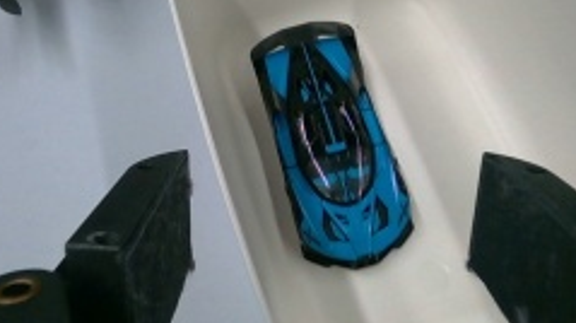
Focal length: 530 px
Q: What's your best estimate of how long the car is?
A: 15.4 centimetres
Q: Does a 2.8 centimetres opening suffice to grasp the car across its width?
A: Nope
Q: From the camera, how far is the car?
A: 30.4 centimetres
